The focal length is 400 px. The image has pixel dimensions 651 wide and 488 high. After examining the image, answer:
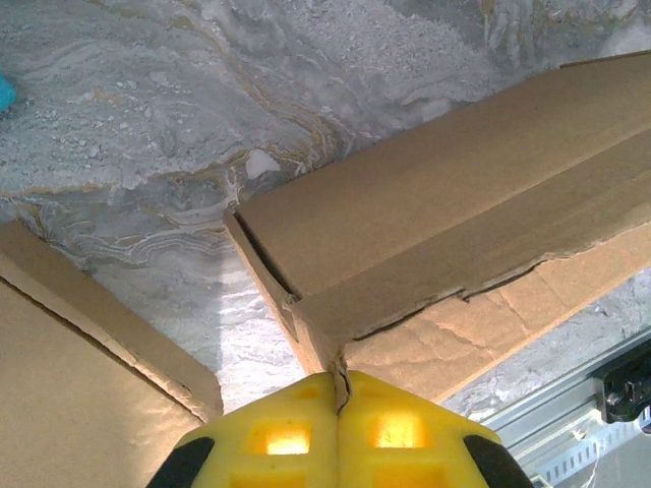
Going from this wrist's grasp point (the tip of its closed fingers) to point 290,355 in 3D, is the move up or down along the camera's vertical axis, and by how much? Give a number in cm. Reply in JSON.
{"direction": "down", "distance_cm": 4.8}

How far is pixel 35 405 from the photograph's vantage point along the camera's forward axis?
0.205m

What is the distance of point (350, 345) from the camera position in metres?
0.102

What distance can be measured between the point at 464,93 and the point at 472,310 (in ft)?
0.756

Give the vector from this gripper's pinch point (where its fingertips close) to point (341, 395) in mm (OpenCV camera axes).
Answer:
(1, -6, -17)

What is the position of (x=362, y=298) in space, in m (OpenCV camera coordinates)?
(0.010, 0.016, 0.119)

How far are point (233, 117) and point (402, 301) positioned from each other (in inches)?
7.31

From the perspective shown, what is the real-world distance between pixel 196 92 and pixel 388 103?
0.127 meters

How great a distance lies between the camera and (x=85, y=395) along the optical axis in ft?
0.693

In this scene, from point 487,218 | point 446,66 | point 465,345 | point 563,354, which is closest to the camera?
point 465,345

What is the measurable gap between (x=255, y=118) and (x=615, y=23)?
11.94 inches

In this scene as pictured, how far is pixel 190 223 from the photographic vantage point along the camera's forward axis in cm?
25.6

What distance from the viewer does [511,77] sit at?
0.993ft

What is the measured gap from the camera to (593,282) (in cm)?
12.7

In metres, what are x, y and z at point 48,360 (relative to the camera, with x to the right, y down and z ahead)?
(-0.144, 0.059, 0.202)

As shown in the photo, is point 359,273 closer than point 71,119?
Yes

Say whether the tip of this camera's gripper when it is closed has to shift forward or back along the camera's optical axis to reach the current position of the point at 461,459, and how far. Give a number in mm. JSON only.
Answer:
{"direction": "back", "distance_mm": 37}

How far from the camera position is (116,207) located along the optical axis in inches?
9.48

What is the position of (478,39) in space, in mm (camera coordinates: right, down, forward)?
(108, -149, 288)

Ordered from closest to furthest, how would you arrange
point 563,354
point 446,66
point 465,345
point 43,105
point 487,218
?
point 465,345 < point 487,218 < point 43,105 < point 446,66 < point 563,354

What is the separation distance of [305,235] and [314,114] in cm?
12.3

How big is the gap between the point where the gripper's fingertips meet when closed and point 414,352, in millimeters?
29

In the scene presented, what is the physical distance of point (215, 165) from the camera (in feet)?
0.829

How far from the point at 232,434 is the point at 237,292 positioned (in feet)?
0.714

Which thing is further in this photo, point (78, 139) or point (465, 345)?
point (78, 139)

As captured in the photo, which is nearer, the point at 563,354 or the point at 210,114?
the point at 210,114

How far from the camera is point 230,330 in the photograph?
0.281 meters
